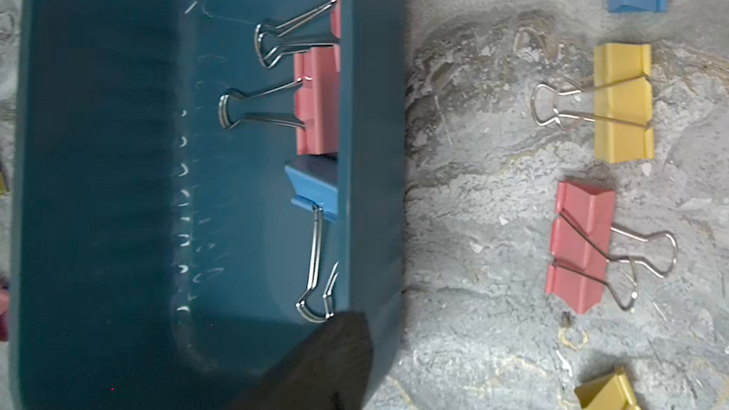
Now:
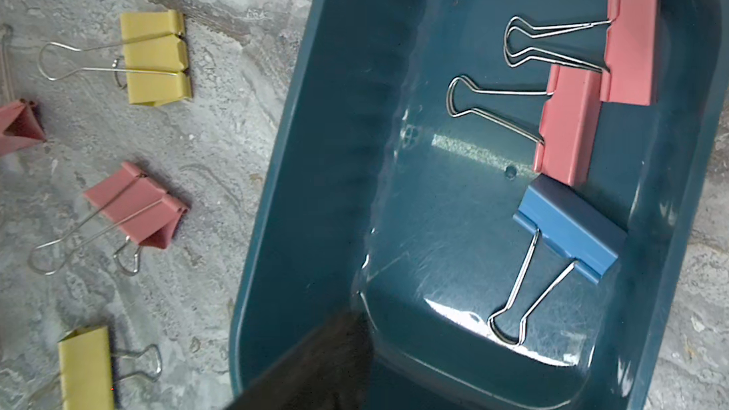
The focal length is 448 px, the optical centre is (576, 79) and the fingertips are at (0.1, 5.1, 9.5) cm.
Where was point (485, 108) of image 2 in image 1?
[254, 112]
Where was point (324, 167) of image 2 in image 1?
[90, 212]
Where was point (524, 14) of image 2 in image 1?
[267, 18]
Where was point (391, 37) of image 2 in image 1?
[145, 75]
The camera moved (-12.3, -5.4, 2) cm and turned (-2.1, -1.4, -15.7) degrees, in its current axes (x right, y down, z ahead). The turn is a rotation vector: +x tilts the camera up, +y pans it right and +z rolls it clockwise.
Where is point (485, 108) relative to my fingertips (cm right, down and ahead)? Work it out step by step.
Same point in image 1: (254, 112)
Lens distortion: small
Corrected for the turn = (254, 112) rotated by (2.1, 1.4, 15.7) degrees = (275, 10)
Shift in x = 275 - 485 = -210 px
Pixels from centre = 275 - 576 = -301 px
Depth = (focal length · move right - pixels from centre · move ahead) / shift = (448 · (-12.3) - (-301) · 2) / (-210) = (-5510.4 - (-602)) / (-210) = -4908.4 / (-210) = 23.4 cm
Right of the camera = (x - centre x) · depth / focal length = (485 - 576) · 23.4 / 448 = -4.8 cm
Down from the camera = (y - centre y) · depth / focal length = (108 - 79) · 23.4 / 448 = 1.5 cm
From the fingertips = (right, down, depth) - fingertips = (-4.8, 1.5, 23.4) - (0.1, 5.1, 9.5) = (-4.9, -3.6, 13.9) cm
If I closed now, would that point be between the fingertips? no
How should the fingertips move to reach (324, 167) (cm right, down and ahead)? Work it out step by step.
Same point in image 1: (90, 212)
Lens distortion: small
Corrected for the turn = (90, 212) rotated by (2.1, 1.4, 15.7) degrees = (100, 61)
Shift in x = 100 - 324 = -224 px
Pixels from centre = 100 - 576 = -476 px
Depth = (focal length · move right - pixels from centre · move ahead) / shift = (448 · (-12.3) - (-476) · 2) / (-224) = (-5510.4 - (-952)) / (-224) = -4558.4 / (-224) = 20.3 cm
Right of the camera ≈ -11.4 cm
Down from the camera ≈ 3.8 cm
From the fingertips = (right, down, depth) - fingertips = (-11.4, 3.8, 20.3) - (0.1, 5.1, 9.5) = (-11.5, -1.3, 10.8) cm
If I closed now, would that point be between the fingertips? no
